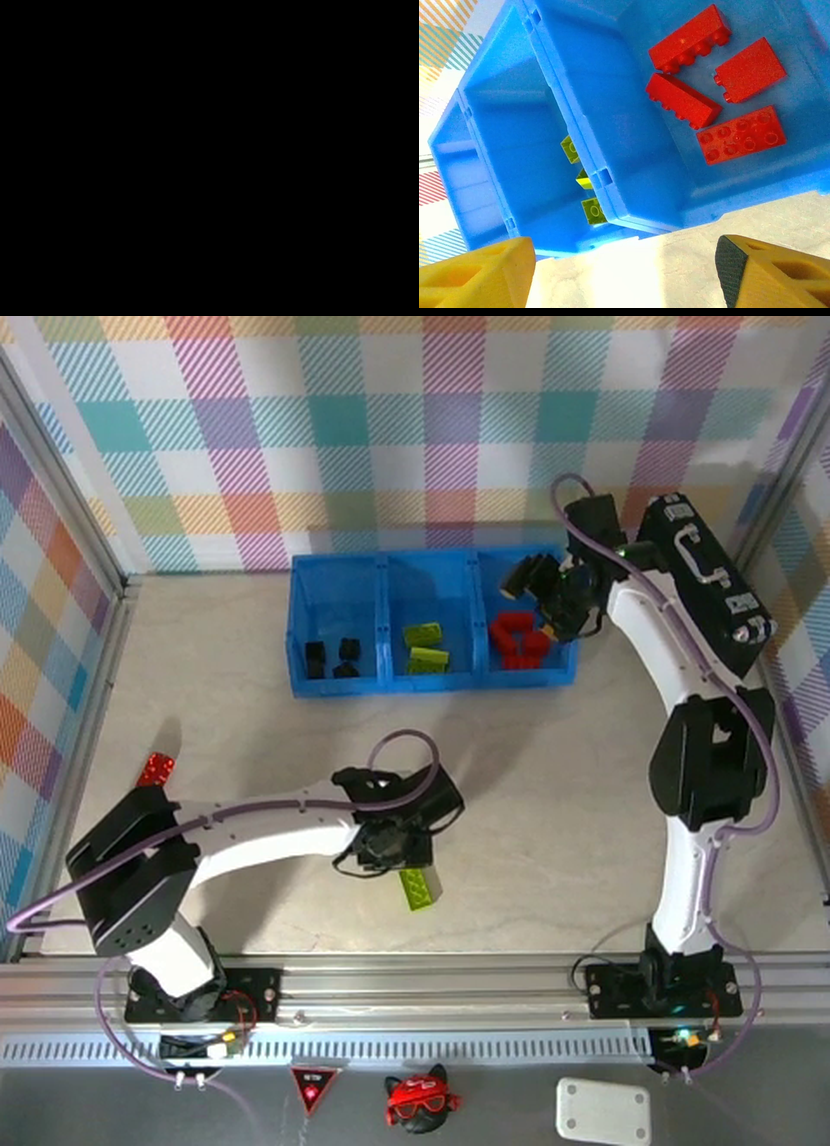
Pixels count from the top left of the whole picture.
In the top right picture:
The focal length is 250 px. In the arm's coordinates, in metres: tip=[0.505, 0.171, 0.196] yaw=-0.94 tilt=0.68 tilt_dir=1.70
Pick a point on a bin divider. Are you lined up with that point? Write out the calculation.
Bin divider: at (567, 96)
Where the gripper would land, going straight down: (733, 169)
Gap right in the picture: about -0.094 m
Gap up in the picture: about 0.064 m
Picture right, in the arm's axes = (cos(yaw), sin(yaw)) = (cos(-0.94), sin(-0.94)) = (0.590, -0.808)
Picture up, in the arm's axes = (-sin(yaw), cos(yaw)) = (0.808, 0.590)
Move = gap right * picture right + gap up * picture up = -0.094 * (0.590, -0.808) + 0.064 * (0.808, 0.590) = (-0.004, 0.114) m
New position = tip + move = (0.505, 0.171) + (-0.004, 0.114) = (0.501, 0.285) m
Length of the move = sqrt((-0.004)^2 + 0.114^2) = 0.114 m
Lined up (within 0.02 m)? 0.114 >= 0.02, so no
